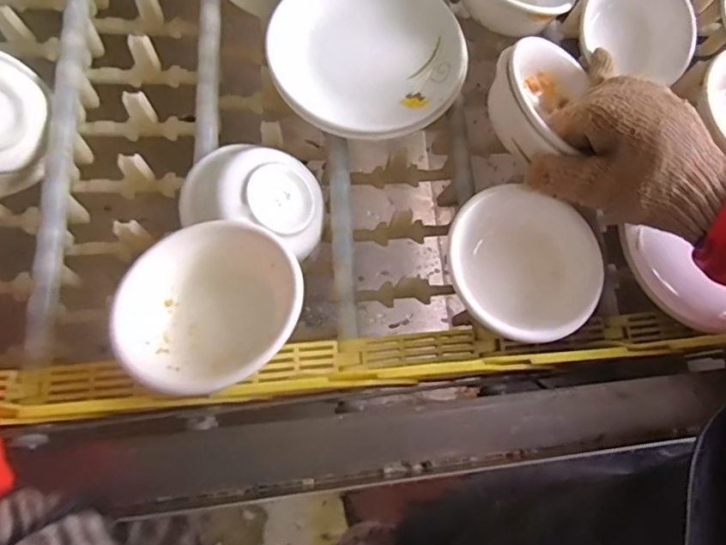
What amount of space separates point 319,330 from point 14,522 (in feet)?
0.704

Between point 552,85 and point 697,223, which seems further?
point 552,85

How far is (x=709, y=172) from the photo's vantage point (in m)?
0.325

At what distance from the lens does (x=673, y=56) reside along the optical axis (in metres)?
0.451

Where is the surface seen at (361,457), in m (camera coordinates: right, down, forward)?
(0.002, 0.119, 0.367)

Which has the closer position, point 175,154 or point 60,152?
point 60,152

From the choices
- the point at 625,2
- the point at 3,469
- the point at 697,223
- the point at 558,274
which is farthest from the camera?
the point at 625,2

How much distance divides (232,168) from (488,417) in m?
0.253

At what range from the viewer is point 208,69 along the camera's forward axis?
1.487 feet

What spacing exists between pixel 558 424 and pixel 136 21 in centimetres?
50.1

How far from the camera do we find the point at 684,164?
1.068 feet

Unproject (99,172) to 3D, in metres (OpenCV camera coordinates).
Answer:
(-0.208, -0.082, 0.456)

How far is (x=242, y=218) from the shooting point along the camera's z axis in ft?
1.266

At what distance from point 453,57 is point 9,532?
0.403 metres

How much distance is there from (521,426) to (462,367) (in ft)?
0.210

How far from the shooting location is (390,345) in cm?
40.2

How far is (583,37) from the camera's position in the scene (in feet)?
1.407

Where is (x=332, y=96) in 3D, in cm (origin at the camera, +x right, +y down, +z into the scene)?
(-2.4, -14.5, 43.3)

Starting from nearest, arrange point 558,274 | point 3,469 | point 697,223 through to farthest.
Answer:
point 3,469, point 697,223, point 558,274

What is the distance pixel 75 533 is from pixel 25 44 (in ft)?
1.407

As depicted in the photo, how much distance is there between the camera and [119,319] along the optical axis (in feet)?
1.185

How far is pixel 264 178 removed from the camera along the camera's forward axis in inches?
15.79

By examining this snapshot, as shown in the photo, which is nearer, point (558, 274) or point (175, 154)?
point (558, 274)
